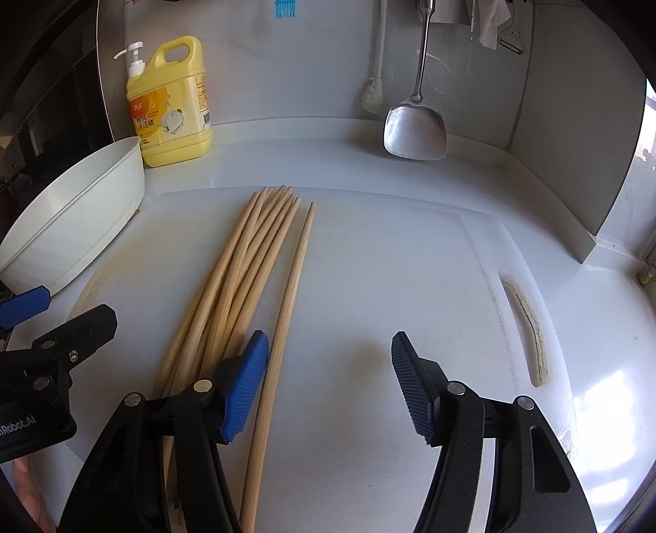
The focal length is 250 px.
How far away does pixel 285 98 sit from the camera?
33.2cm

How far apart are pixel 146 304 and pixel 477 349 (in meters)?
0.214

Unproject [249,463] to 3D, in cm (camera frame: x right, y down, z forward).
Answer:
(-3.5, 8.0, 8.5)

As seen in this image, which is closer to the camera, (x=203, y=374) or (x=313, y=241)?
(x=203, y=374)

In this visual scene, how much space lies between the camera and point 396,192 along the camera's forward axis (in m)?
0.257

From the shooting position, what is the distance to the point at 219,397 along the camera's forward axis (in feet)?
0.234

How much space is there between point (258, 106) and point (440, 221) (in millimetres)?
353

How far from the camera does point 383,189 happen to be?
0.848ft

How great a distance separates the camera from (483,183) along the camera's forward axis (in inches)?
11.97

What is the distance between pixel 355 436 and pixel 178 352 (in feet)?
0.328

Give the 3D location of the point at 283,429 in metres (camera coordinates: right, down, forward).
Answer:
(-0.021, 0.068, 0.099)

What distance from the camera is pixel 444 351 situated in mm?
127

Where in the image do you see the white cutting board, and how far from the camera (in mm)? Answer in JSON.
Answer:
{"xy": [390, 254], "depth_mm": 175}

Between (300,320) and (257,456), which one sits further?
(300,320)

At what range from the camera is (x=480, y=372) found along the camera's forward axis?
118mm

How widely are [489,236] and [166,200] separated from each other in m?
0.338

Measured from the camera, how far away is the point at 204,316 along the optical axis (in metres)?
0.122

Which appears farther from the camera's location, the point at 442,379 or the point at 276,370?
the point at 276,370
